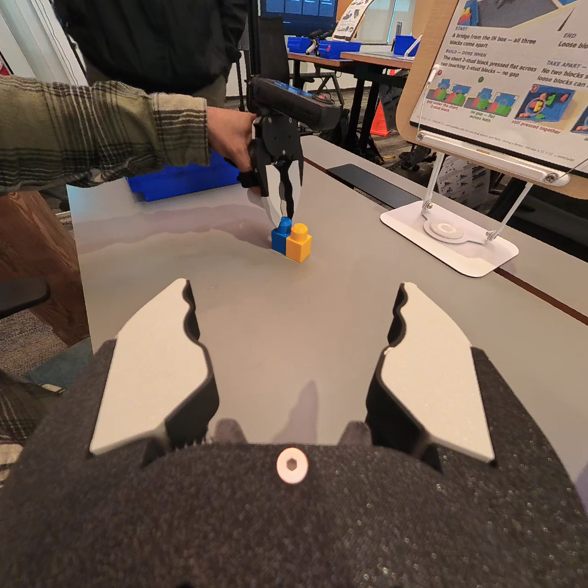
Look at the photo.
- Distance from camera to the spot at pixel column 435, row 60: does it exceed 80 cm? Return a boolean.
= False
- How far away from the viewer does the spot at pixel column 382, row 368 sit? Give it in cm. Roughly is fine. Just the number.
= 7
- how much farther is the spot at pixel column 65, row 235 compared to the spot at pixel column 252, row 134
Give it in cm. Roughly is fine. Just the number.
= 43
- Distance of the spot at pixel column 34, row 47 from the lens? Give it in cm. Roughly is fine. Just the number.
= 276
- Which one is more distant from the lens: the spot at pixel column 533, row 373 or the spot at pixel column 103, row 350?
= spot at pixel column 533, row 373
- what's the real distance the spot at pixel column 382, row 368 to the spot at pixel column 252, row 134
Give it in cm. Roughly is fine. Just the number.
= 38
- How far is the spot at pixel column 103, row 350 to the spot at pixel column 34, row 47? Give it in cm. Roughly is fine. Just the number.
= 476
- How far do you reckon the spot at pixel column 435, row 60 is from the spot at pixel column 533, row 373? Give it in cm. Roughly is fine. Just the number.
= 47
